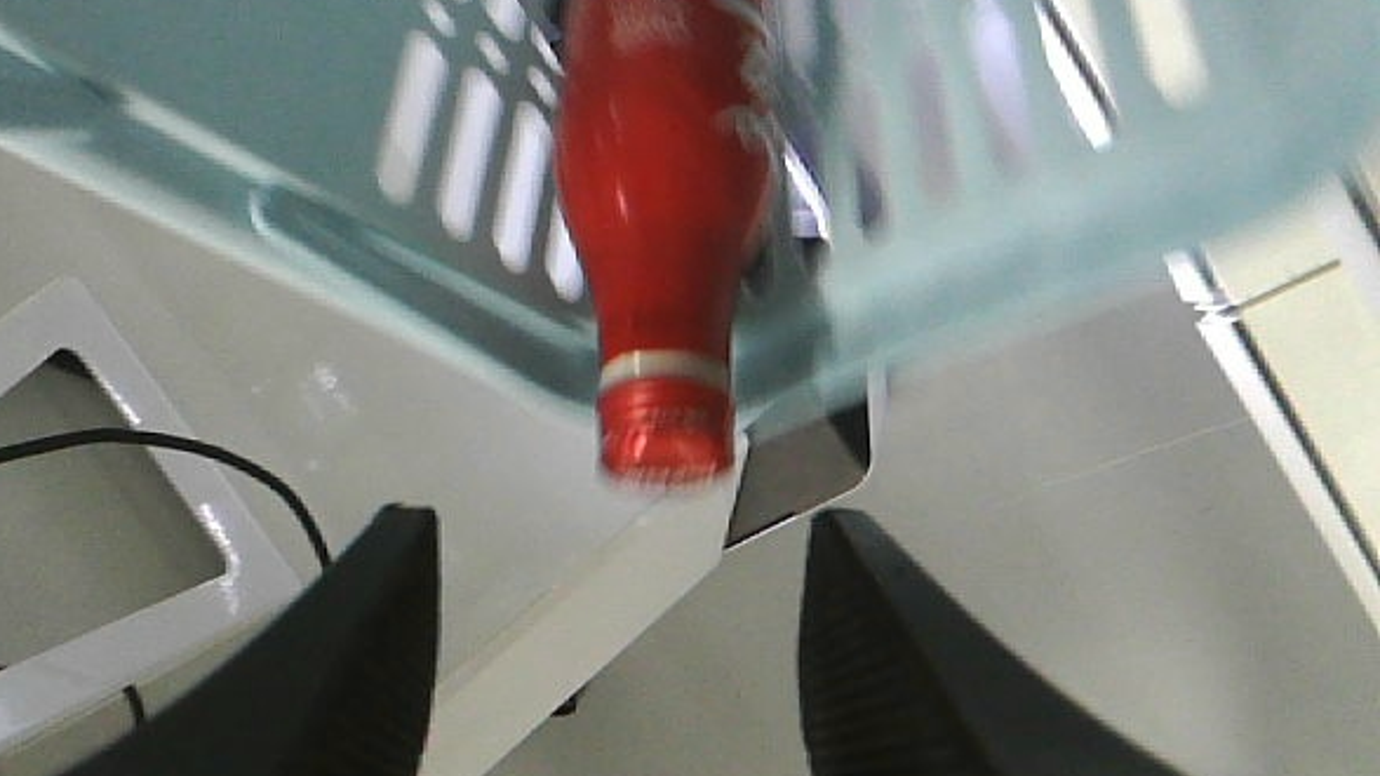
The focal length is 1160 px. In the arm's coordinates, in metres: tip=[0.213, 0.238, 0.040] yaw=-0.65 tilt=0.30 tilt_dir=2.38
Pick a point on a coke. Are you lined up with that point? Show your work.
Coke: at (664, 175)
Going straight down, the gripper lands at: (828, 214)
Gap right in the image ≈ -0.032 m
Gap up in the image ≈ 0.013 m
Image right, in the arm's axes = (cos(yaw), sin(yaw)) = (cos(-0.65), sin(-0.65)) = (0.796, -0.605)
Image up, in the arm's axes = (-sin(yaw), cos(yaw)) = (0.605, 0.796)
Move = gap right × image right + gap up × image up = -0.032 × (0.796, -0.605) + 0.013 × (0.605, 0.796) = (-0.018, 0.030) m
Target = tip + move = (0.213, 0.238) + (-0.018, 0.030) = (0.195, 0.268) m
Distance to move = √((-0.018)² + 0.030²) = 0.035 m
Lined up (within 0.02 m)? 0.035 ≥ 0.02, so no
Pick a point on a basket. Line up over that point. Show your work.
Basket: at (229, 36)
Going straight down, the gripper lands at: (828, 214)
Gap right in the image ≈ -0.131 m
Gap up in the image ≈ 0.037 m
Image right, in the arm's axes = (cos(yaw), sin(yaw)) = (cos(-0.65), sin(-0.65)) = (0.796, -0.605)
Image up, in the arm's axes = (-sin(yaw), cos(yaw)) = (0.605, 0.796)
Move = gap right × image right + gap up × image up = -0.131 × (0.796, -0.605) + 0.037 × (0.605, 0.796) = (-0.082, 0.109) m
Target = tip + move = (0.213, 0.238) + (-0.082, 0.109) = (0.131, 0.347) m
Distance to move = √((-0.082)² + 0.109²) = 0.136 m
Lined up already (within 0.02 m)? 0.136 ≥ 0.02, so no
